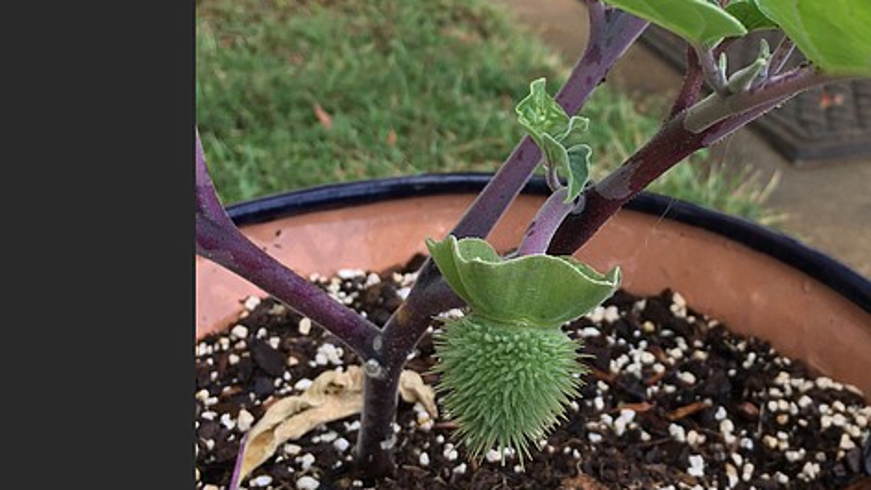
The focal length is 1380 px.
**In this image, is the spiky seed pod at (511, 341) narrower than 8 centimetres?**
Yes.

